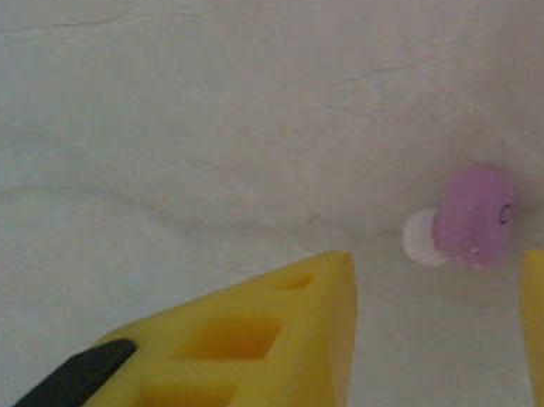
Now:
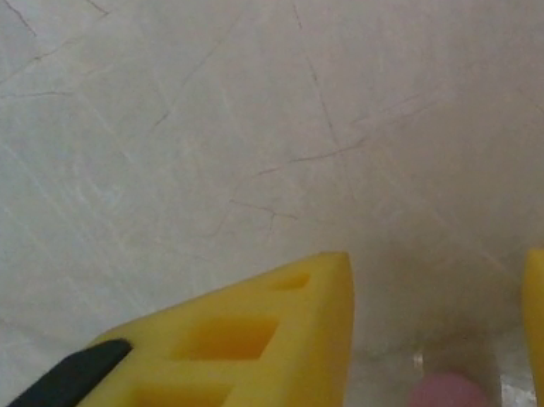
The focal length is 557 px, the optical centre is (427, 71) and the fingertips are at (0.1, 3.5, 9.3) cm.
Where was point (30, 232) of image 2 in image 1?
[154, 126]
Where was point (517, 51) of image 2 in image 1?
out of view
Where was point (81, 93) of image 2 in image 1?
[204, 14]
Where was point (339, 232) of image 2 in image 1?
[409, 129]
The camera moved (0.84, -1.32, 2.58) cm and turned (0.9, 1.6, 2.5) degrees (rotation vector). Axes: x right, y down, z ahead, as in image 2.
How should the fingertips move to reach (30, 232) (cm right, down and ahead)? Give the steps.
Same point in image 1: (154, 126)
Lens distortion: small
Without the rotation = (154, 126) rotated by (-0.9, -1.6, -2.5) degrees = (137, 148)
Disparity in x = 137 - 30 = 107 px
Pixels from centre = 137 - 427 = -290 px
Depth = (focal length * move right - pixels from centre * move ahead) / disparity = (557 * 0.84 - (-290) * 2.58) / 107 = (467.88 - (-748.2)) / 107 = 1216.08 / 107 = 11.4 cm
Right of the camera = (x - centre x) * depth / focal length = (30 - 427) * 11.4 / 557 = -8.1 cm
Down from the camera = (y - centre y) * depth / focal length = (232 - 71) * 11.4 / 557 = 3.3 cm
From the fingertips = (right, down, depth) - fingertips = (-8.1, 3.3, 11.4) - (0.1, 3.5, 9.3) = (-8.2, -0.2, 2.1) cm
Is that point where the fingertips would close? no
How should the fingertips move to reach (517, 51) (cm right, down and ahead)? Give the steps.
Same point in image 1: out of view, so can't triangulate
Depth by eye ≈ 8.7 cm
Right of the camera = (x - centre x) * depth / focal length = (517 - 427) * 8.7 / 557 = 1.4 cm
Down from the camera = (y - centre y) * depth / focal length = (51 - 71) * 8.7 / 557 = -0.3 cm
From the fingertips = (right, down, depth) - fingertips = (1.4, -0.3, 8.7) - (0.1, 3.5, 9.3) = (1.3, -3.8, -0.6) cm
Is that point where the fingertips would close? no
